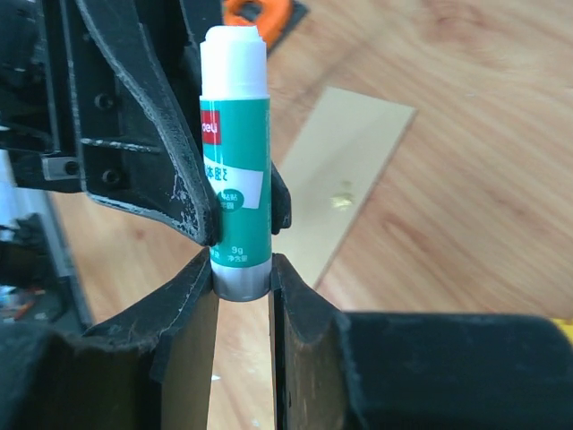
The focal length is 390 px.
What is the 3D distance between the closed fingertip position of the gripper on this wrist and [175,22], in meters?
0.10

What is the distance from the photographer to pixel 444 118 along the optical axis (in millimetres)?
389

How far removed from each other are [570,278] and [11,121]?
37.6cm

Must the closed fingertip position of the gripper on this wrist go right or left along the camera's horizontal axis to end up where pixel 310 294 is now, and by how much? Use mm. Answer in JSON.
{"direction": "right", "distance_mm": 22}

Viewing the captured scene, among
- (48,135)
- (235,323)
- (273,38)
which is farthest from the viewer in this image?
(273,38)

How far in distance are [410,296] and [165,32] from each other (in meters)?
0.29

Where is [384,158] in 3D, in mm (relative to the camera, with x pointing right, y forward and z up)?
(99, 399, 58)

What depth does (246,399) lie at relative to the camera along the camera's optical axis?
0.38 meters

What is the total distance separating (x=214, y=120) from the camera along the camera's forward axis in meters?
0.10

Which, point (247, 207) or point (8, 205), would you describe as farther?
point (8, 205)

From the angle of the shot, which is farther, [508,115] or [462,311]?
[508,115]

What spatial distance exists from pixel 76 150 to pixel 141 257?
0.37m

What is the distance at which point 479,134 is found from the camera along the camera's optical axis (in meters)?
0.37

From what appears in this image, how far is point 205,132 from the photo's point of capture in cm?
10.4

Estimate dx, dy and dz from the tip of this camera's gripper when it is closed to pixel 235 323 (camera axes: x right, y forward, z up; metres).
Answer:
(-0.038, 0.260, -0.099)

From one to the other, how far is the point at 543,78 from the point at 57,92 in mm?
399

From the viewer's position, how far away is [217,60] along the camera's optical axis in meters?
0.10

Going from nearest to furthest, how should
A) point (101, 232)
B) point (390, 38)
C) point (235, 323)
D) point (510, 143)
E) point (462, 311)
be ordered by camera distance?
point (462, 311)
point (510, 143)
point (235, 323)
point (390, 38)
point (101, 232)

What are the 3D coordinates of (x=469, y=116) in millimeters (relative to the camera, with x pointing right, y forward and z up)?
(175, 379, 94)

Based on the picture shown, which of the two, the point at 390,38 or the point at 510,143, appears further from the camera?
the point at 390,38

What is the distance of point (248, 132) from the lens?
101 mm

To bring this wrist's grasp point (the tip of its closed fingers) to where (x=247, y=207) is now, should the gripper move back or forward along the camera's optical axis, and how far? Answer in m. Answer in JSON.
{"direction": "back", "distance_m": 0.039}

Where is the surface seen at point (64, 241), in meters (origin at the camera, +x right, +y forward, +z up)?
(-0.346, 0.571, -0.041)

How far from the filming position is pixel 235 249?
112 millimetres

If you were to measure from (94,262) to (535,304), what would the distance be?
0.51 m

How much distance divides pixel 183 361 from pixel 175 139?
66mm

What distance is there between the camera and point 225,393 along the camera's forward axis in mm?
387
